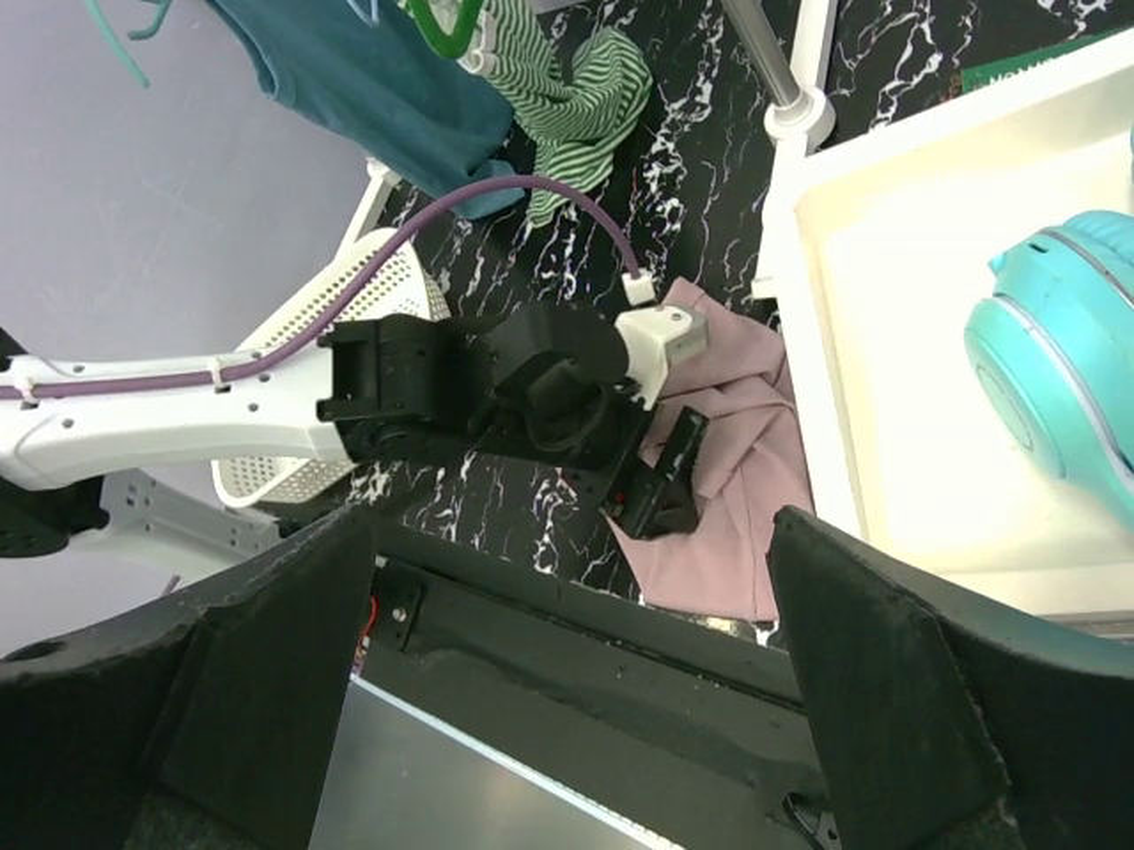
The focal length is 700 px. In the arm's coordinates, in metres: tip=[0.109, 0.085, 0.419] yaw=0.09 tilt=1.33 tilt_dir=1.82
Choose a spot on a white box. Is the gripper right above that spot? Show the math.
White box: pixel (892, 222)
Where the gripper would land: (895, 664)
Gap right in the picture ≈ 0.068 m
Gap up in the picture ≈ 0.157 m
Picture right, in the arm's axes = (cos(yaw), sin(yaw)) = (cos(0.09), sin(0.09)) = (0.996, 0.090)
Picture up, in the arm's axes = (-sin(yaw), cos(yaw)) = (-0.090, 0.996)
Move = gap right · picture right + gap up · picture up = 0.068 · (0.996, 0.090) + 0.157 · (-0.090, 0.996) = (0.054, 0.162) m
New position = tip + move = (0.109, 0.085) + (0.054, 0.162) = (0.163, 0.247) m
Length of the move = √(0.054² + 0.162²) = 0.171 m
Lined up (within 0.02 m)? 0.171 ≥ 0.02, so no
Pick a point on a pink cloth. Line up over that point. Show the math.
Pink cloth: pixel (711, 571)
Where the gripper would land: (895, 664)
Gap right in the picture ≈ -0.115 m
Gap up in the picture ≈ 0.073 m
Picture right, in the arm's axes = (cos(yaw), sin(yaw)) = (cos(0.09), sin(0.09)) = (0.996, 0.090)
Picture up, in the arm's axes = (-sin(yaw), cos(yaw)) = (-0.090, 0.996)
Move = gap right · picture right + gap up · picture up = -0.115 · (0.996, 0.090) + 0.073 · (-0.090, 0.996) = (-0.121, 0.062) m
New position = tip + move = (0.109, 0.085) + (-0.121, 0.062) = (-0.012, 0.147) m
Length of the move = √((-0.121)² + 0.062²) = 0.136 m
Lined up already (within 0.02 m)? 0.136 ≥ 0.02, so no
